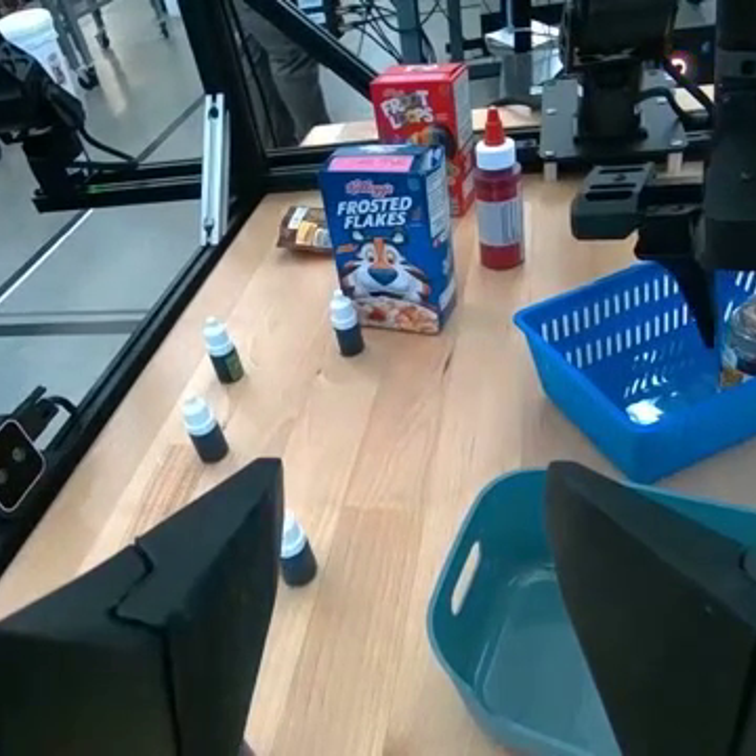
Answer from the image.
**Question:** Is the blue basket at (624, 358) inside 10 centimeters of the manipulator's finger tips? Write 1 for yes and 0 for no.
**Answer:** 0

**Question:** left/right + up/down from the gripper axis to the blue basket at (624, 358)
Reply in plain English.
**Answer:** To line the gripper up with the blue basket at (624, 358) in its own frame, it should move 15.2 centimeters right and 8.1 centimeters down.

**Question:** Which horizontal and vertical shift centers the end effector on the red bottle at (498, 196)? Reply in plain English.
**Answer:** For a straight-on approach to the red bottle at (498, 196), shift the end effector 9.0 centimeters right and 0.3 centimeters up.

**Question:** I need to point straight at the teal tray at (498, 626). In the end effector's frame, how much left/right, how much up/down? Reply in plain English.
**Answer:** In the gripper's frame, pointing the fingers straight at the teal tray at (498, 626) calls for a shift of 5.1 centimeters right and 15.3 centimeters down.

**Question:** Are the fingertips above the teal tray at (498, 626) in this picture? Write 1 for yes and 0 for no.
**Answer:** 1.

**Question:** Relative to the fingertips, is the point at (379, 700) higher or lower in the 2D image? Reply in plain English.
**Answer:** The point at (379, 700) is lower in the 2D image.

